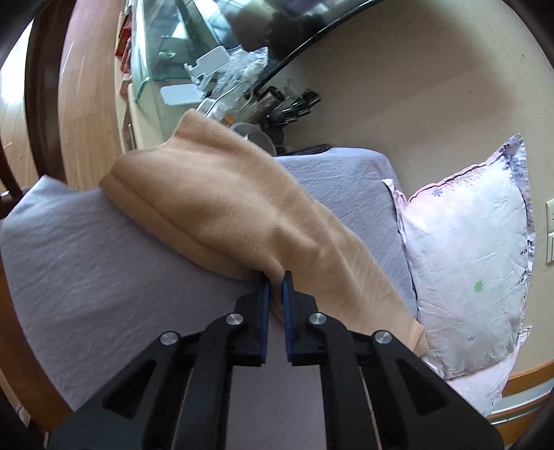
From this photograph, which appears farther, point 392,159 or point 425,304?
point 392,159

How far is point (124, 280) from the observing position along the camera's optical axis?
8.4 centimetres

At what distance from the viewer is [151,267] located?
0.314 feet

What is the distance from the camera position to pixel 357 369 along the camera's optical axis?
50 millimetres

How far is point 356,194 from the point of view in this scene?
262 mm

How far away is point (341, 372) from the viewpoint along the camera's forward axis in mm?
49

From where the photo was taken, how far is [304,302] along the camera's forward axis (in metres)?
0.091

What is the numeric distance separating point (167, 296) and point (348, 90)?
567 mm

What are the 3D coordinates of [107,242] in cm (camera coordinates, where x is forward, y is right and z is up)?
(8.2, -8.4, -0.7)

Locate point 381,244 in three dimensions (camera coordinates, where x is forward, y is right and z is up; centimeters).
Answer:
(27.6, 15.2, -2.5)

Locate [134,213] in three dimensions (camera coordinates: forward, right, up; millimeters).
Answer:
(94, -74, 8)

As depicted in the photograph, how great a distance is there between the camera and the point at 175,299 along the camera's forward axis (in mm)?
99

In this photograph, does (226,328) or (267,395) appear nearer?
(226,328)

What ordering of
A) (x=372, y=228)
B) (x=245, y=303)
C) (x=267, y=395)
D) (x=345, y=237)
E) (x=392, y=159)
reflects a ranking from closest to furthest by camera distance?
(x=245, y=303) → (x=267, y=395) → (x=345, y=237) → (x=372, y=228) → (x=392, y=159)

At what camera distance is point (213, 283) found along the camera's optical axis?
115 millimetres

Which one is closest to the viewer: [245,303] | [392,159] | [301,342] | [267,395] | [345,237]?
[301,342]

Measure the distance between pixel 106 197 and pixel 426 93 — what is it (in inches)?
22.32

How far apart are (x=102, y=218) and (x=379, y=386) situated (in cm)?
13.8

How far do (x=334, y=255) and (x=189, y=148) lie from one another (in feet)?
0.413

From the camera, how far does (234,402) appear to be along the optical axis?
0.098 meters

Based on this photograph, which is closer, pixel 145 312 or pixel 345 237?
pixel 145 312

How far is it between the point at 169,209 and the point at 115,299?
55 millimetres
